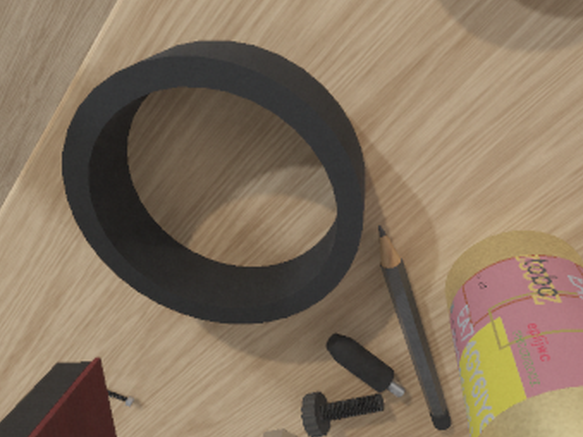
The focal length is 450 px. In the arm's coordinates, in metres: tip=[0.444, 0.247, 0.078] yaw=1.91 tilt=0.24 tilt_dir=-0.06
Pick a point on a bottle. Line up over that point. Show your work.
Bottle: pixel (554, 394)
Going straight down, the gripper lands at: (381, 192)
Error right in the image ≈ 0.040 m
Error up in the image ≈ -0.015 m
Image right, in the arm's axes = (cos(yaw), sin(yaw)) = (cos(1.91), sin(1.91)) = (-0.333, 0.943)
Image up, in the arm's axes = (-sin(yaw), cos(yaw)) = (-0.943, -0.333)
Move = error right · image right + error up · image up = 0.040 · (-0.333, 0.943) + (-0.015) · (-0.943, -0.333) = (0.001, 0.043) m
New position = tip + move = (0.444, 0.247) + (0.001, 0.043) = (0.445, 0.290) m
Length of the move = √(0.001² + 0.043²) = 0.043 m
Already lined up (within 0.02 m)? 0.043 ≥ 0.02, so no
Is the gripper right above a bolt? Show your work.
Bolt: pixel (325, 412)
Going straight down, the gripper lands at: (381, 192)
Error right in the image ≈ -0.020 m
Error up in the image ≈ -0.105 m
Image right, in the arm's axes = (cos(yaw), sin(yaw)) = (cos(1.91), sin(1.91)) = (-0.333, 0.943)
Image up, in the arm's axes = (-sin(yaw), cos(yaw)) = (-0.943, -0.333)
Move = error right · image right + error up · image up = -0.020 · (-0.333, 0.943) + (-0.105) · (-0.943, -0.333) = (0.106, 0.016) m
New position = tip + move = (0.444, 0.247) + (0.106, 0.016) = (0.550, 0.263) m
Length of the move = √(0.106² + 0.016²) = 0.107 m
Lined up (within 0.02 m)? 0.107 ≥ 0.02, so no
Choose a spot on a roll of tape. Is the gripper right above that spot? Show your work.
Roll of tape: pixel (159, 252)
Going straight down, the gripper lands at: (381, 192)
Error right in the image ≈ -0.080 m
Error up in the image ≈ -0.022 m
Image right, in the arm's axes = (cos(yaw), sin(yaw)) = (cos(1.91), sin(1.91)) = (-0.333, 0.943)
Image up, in the arm's axes = (-sin(yaw), cos(yaw)) = (-0.943, -0.333)
Move = error right · image right + error up · image up = -0.080 · (-0.333, 0.943) + (-0.022) · (-0.943, -0.333) = (0.047, -0.068) m
New position = tip + move = (0.444, 0.247) + (0.047, -0.068) = (0.491, 0.179) m
Length of the move = √(0.047² + (-0.068)²) = 0.083 m
Lined up (within 0.02 m)? 0.083 ≥ 0.02, so no
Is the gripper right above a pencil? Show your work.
Pencil: pixel (413, 331)
Going straight down, the gripper lands at: (381, 192)
Error right in the image ≈ 0.015 m
Error up in the image ≈ -0.056 m
Image right, in the arm's axes = (cos(yaw), sin(yaw)) = (cos(1.91), sin(1.91)) = (-0.333, 0.943)
Image up, in the arm's axes = (-sin(yaw), cos(yaw)) = (-0.943, -0.333)
Move = error right · image right + error up · image up = 0.015 · (-0.333, 0.943) + (-0.056) · (-0.943, -0.333) = (0.048, 0.033) m
New position = tip + move = (0.444, 0.247) + (0.048, 0.033) = (0.492, 0.280) m
Length of the move = √(0.048² + 0.033²) = 0.058 m
Lined up (within 0.02 m)? 0.058 ≥ 0.02, so no
